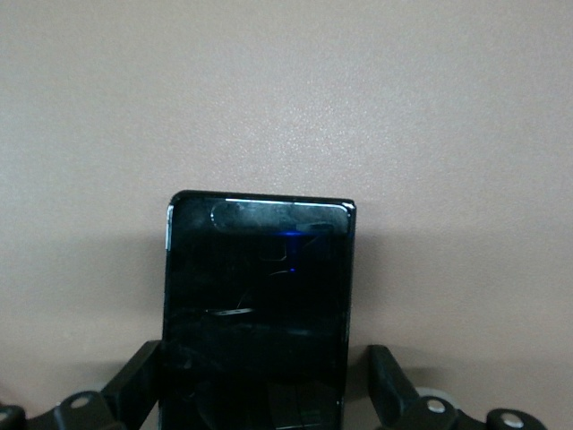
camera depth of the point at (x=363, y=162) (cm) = 13.7
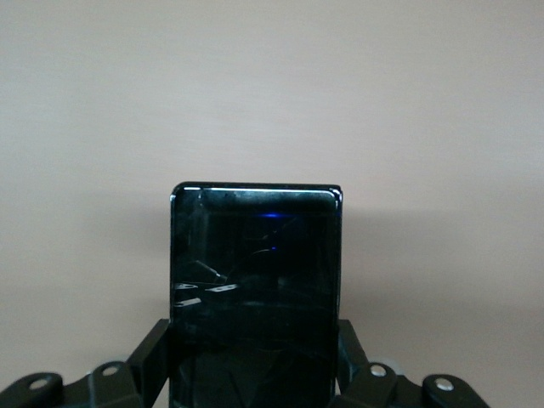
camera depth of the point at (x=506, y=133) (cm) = 22.3
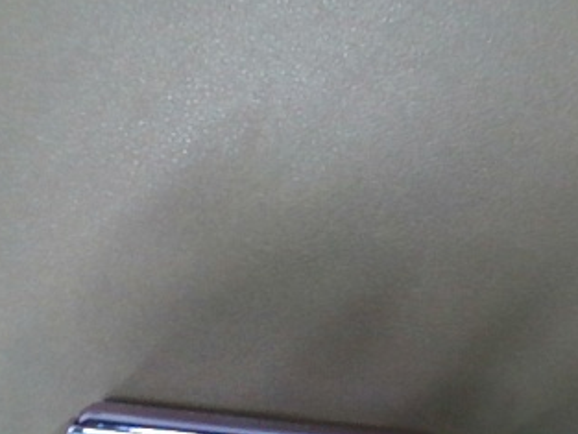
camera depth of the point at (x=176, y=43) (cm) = 14.4
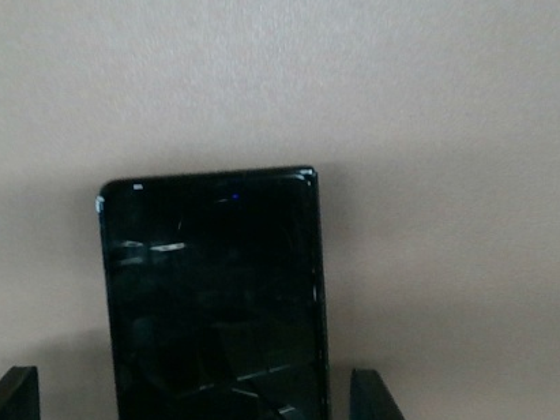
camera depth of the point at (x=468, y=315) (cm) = 19.3
